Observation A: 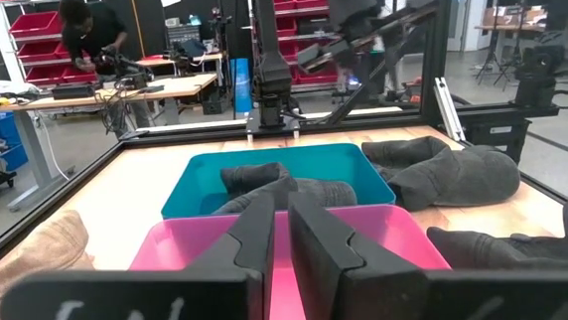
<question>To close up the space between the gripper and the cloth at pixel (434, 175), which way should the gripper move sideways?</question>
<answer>right</answer>
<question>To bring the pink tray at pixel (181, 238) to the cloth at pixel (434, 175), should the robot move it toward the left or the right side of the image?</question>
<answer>right</answer>
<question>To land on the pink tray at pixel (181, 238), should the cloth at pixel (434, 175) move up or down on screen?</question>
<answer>down</answer>
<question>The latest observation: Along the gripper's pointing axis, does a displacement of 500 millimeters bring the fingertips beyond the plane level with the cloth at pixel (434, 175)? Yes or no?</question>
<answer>yes</answer>
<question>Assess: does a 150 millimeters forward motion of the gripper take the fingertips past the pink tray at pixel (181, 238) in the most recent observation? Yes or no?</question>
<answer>no</answer>
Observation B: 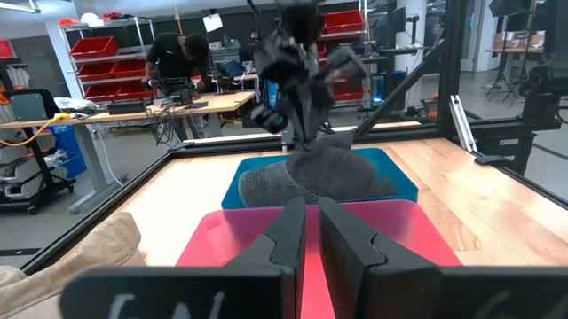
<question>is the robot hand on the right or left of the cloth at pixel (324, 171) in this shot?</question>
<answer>left</answer>
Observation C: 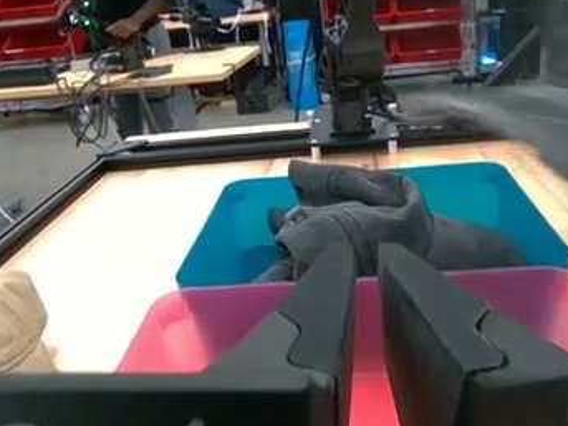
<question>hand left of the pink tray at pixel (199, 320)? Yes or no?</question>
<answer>no</answer>
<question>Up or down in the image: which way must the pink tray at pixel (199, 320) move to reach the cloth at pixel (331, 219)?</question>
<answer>up</answer>
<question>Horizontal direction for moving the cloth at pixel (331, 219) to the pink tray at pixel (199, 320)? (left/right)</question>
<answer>left</answer>
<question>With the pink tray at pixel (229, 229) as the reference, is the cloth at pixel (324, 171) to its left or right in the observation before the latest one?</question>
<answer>right</answer>
